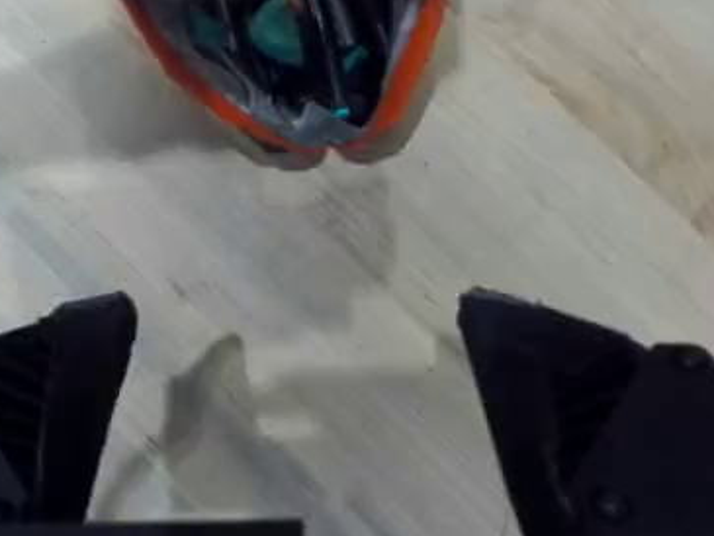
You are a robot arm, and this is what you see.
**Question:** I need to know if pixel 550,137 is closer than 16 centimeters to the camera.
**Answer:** no

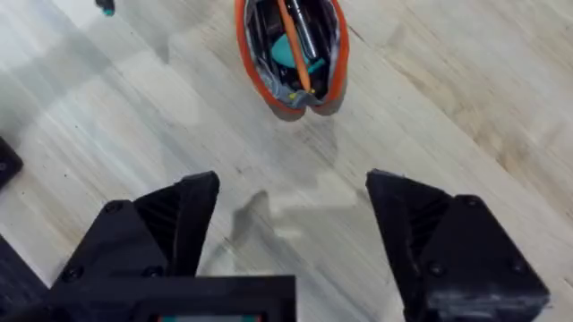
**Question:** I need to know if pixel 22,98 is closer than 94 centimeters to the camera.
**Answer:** yes

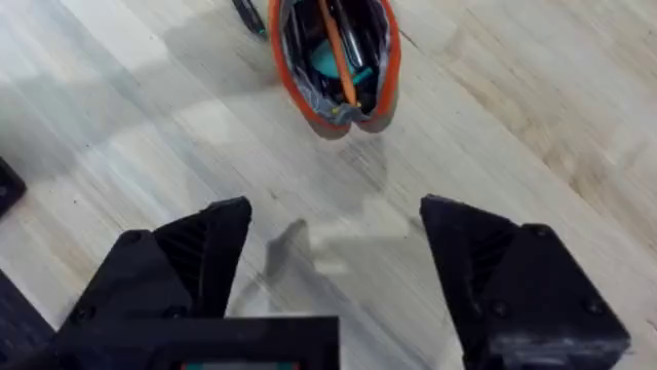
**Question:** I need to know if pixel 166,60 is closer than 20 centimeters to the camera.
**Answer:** no

